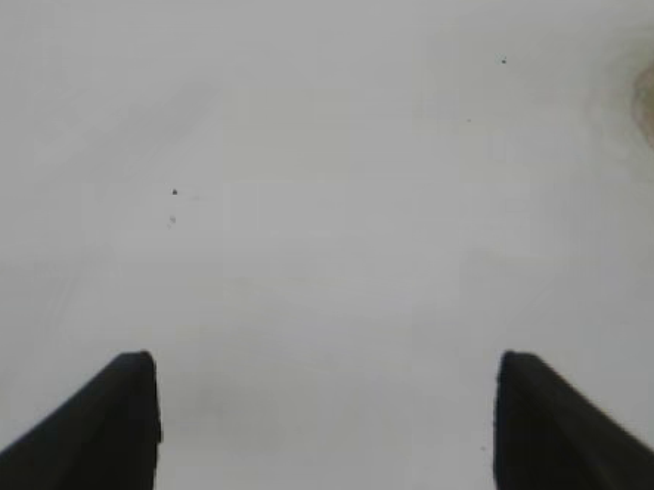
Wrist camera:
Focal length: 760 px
Q1. which is nearer, the spot at [213, 316] or the spot at [319, 45]
A1. the spot at [213, 316]

Q2. Please report the distance between the lens and the spot at [22, 81]. (Unit: mm)
A2. about 465 mm

Q3. Find out if the spot at [546, 6] is farther than 300 mm from the camera
A3. yes

Q4. Along the viewing direction, how far away is the spot at [456, 318] (mm)?
A4. about 372 mm

Q5. I need to know: is the spot at [560, 123] over 200 mm from the camera?
A5. yes

Q6. How far back from the lens is the spot at [284, 77] (mm)?
A6. about 468 mm

Q7. Using depth, how far is the spot at [319, 45] from the spot at [284, 77] (mm)?
A7. about 36 mm

